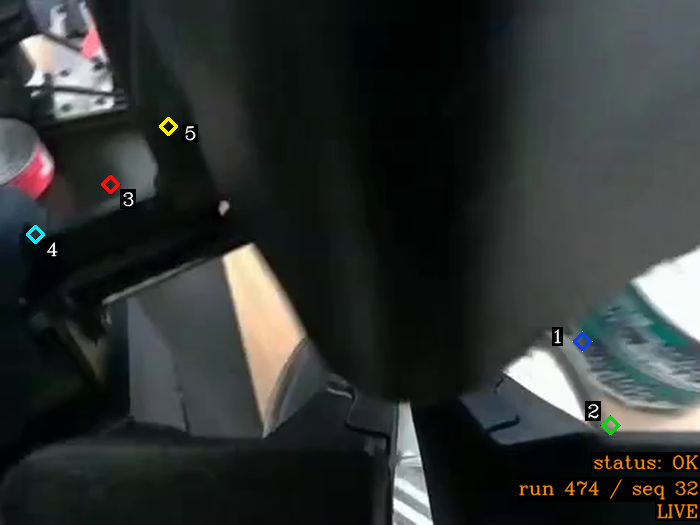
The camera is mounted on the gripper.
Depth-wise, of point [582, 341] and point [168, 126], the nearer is point [168, 126].
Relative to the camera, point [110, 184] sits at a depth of 428 millimeters.
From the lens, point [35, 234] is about 83 millimeters away.
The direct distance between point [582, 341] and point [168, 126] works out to 178 millimeters.
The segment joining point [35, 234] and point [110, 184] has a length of 385 millimeters.
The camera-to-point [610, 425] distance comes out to 190 millimeters.
